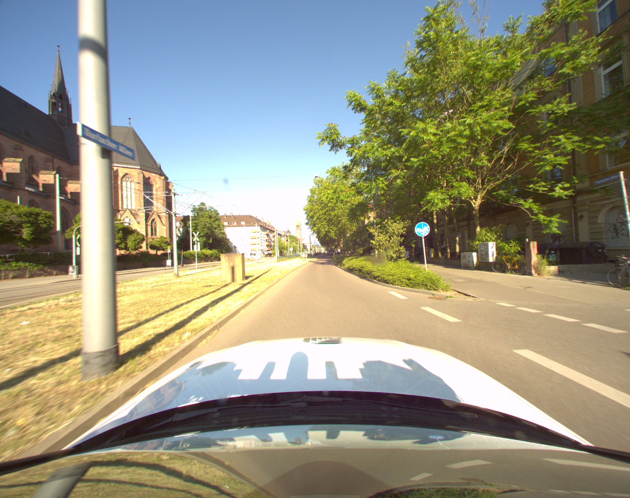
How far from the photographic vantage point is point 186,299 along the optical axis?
8.85 meters

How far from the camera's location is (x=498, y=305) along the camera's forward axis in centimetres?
638

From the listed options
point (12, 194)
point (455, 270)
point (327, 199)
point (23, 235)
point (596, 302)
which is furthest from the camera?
point (12, 194)

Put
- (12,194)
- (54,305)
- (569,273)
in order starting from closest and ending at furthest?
(54,305), (569,273), (12,194)

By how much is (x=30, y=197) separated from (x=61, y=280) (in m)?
23.1

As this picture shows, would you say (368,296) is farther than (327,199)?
No

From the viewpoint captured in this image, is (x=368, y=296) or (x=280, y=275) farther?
(x=280, y=275)

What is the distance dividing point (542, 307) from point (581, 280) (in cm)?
563

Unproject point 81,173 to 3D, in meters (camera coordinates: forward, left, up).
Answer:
(2.89, 2.91, 0.90)

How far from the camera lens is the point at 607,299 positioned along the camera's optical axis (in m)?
6.42

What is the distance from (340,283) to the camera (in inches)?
466

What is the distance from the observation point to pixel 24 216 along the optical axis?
71.5 feet

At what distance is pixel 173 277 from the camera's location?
71.5ft

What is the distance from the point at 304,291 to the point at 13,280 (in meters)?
31.8

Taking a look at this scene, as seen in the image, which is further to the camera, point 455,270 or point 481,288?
point 455,270

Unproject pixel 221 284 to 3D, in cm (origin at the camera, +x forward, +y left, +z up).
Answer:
(1327, 553, -203)

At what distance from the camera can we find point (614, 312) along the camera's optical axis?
531cm

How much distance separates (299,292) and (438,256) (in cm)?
1547

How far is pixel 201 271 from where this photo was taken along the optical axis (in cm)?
2792

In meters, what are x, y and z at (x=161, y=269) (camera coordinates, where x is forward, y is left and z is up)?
(39.42, 26.40, -3.58)

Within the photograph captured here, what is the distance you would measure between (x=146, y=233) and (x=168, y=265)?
1554 centimetres

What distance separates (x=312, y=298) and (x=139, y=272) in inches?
1335

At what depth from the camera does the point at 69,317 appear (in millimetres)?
7011
